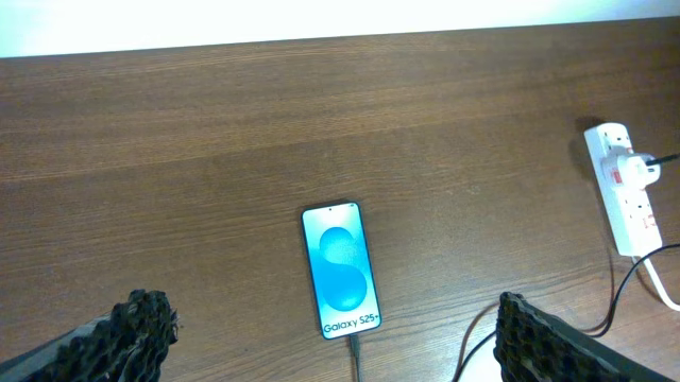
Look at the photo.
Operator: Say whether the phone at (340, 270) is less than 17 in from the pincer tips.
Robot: yes
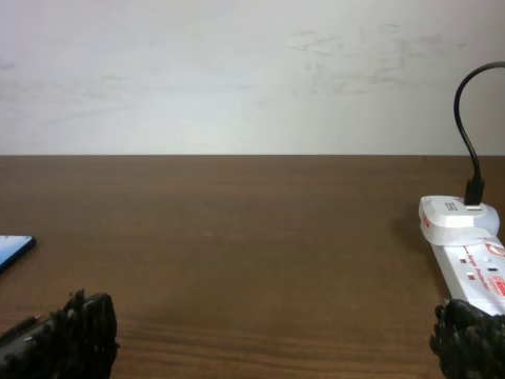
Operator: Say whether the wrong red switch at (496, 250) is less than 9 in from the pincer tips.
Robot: no
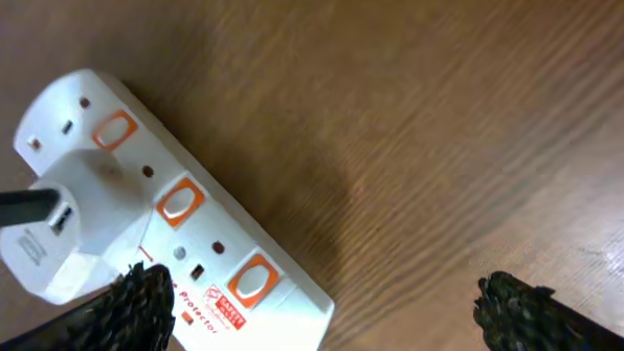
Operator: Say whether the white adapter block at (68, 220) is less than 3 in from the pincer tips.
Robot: no
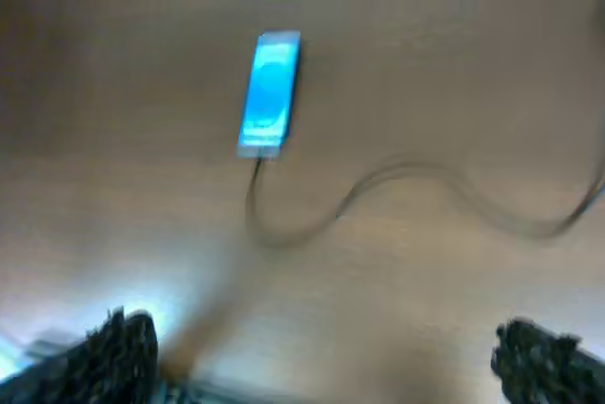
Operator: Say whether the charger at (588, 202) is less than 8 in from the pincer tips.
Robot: no
